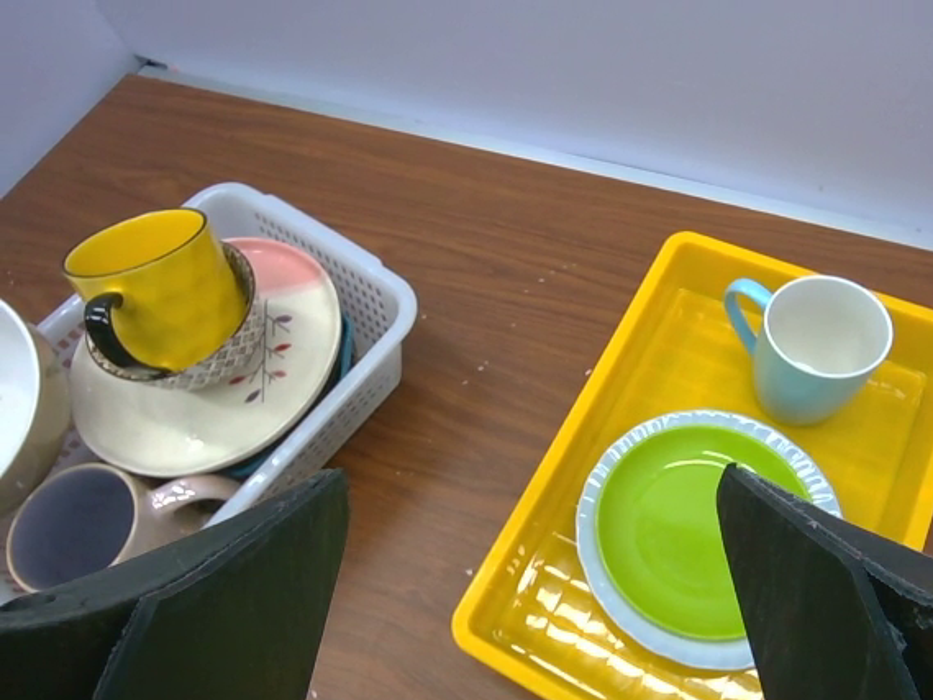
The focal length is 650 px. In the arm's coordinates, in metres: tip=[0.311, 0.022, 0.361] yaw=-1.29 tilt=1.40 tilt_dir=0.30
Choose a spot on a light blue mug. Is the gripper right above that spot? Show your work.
Light blue mug: pixel (825, 335)
Spot straight below the gripper: (594, 672)
Offset right in the picture ≈ 0.181 m
Offset up in the picture ≈ 0.219 m
Picture right, in the arm's axes = (cos(yaw), sin(yaw)) = (cos(-1.29), sin(-1.29)) = (0.277, -0.961)
Picture up, in the arm's axes = (-sin(yaw), cos(yaw)) = (0.961, 0.277)
Move = offset right × picture right + offset up × picture up = 0.181 × (0.277, -0.961) + 0.219 × (0.961, 0.277) = (0.261, -0.113) m
Goal = tip + move = (0.311, 0.022) + (0.261, -0.113) = (0.572, -0.091) m
Distance to move = √(0.261² + (-0.113)²) = 0.284 m
Lined up (within 0.02 m)? 0.284 ≥ 0.02, so no
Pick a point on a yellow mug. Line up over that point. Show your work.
Yellow mug: pixel (154, 279)
Spot straight below the gripper: (594, 672)
Offset right in the picture ≈ -0.241 m
Offset up in the picture ≈ 0.189 m
Picture right, in the arm's axes = (cos(yaw), sin(yaw)) = (cos(-1.29), sin(-1.29)) = (0.277, -0.961)
Picture up, in the arm's axes = (-sin(yaw), cos(yaw)) = (0.961, 0.277)
Move = offset right × picture right + offset up × picture up = -0.241 × (0.277, -0.961) + 0.189 × (0.961, 0.277) = (0.115, 0.284) m
Goal = tip + move = (0.311, 0.022) + (0.115, 0.284) = (0.426, 0.306) m
Distance to move = √(0.115² + 0.284²) = 0.306 m
Lined up to begin with (within 0.02 m)? 0.306 ≥ 0.02, so no
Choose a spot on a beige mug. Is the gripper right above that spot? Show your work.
Beige mug: pixel (92, 517)
Spot straight below the gripper: (594, 672)
Offset right in the picture ≈ -0.320 m
Offset up in the picture ≈ 0.083 m
Picture right, in the arm's axes = (cos(yaw), sin(yaw)) = (cos(-1.29), sin(-1.29)) = (0.277, -0.961)
Picture up, in the arm's axes = (-sin(yaw), cos(yaw)) = (0.961, 0.277)
Move = offset right × picture right + offset up × picture up = -0.320 × (0.277, -0.961) + 0.083 × (0.961, 0.277) = (-0.009, 0.331) m
Goal = tip + move = (0.311, 0.022) + (-0.009, 0.331) = (0.302, 0.353) m
Distance to move = √((-0.009)² + 0.331²) = 0.331 m
Lined up (within 0.02 m)? 0.331 ≥ 0.02, so no
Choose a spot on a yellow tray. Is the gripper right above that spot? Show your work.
Yellow tray: pixel (530, 618)
Spot straight below the gripper: (594, 672)
Offset right in the picture ≈ -0.046 m
Offset up in the picture ≈ 0.037 m
Picture right, in the arm's axes = (cos(yaw), sin(yaw)) = (cos(-1.29), sin(-1.29)) = (0.277, -0.961)
Picture up, in the arm's axes = (-sin(yaw), cos(yaw)) = (0.961, 0.277)
Move = offset right × picture right + offset up × picture up = -0.046 × (0.277, -0.961) + 0.037 × (0.961, 0.277) = (0.023, 0.054) m
Goal = tip + move = (0.311, 0.022) + (0.023, 0.054) = (0.334, 0.076) m
Distance to move = √(0.023² + 0.054²) = 0.059 m
Lined up (within 0.02 m)? 0.059 ≥ 0.02, so no
